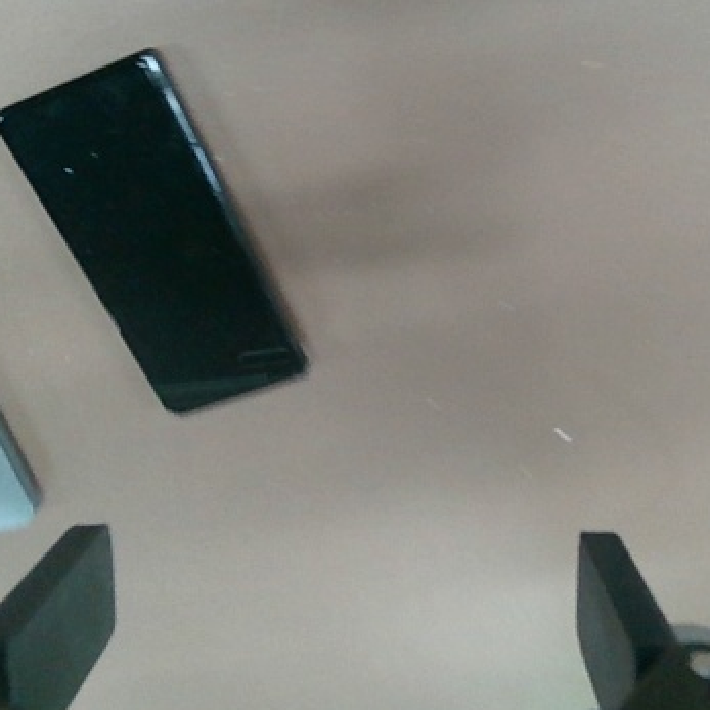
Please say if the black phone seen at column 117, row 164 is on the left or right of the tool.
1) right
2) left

2) left

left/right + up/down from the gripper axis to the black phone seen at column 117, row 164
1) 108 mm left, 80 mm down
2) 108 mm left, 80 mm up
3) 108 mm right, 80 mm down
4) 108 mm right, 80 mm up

2) 108 mm left, 80 mm up

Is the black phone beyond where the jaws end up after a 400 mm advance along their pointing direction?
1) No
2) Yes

1) No

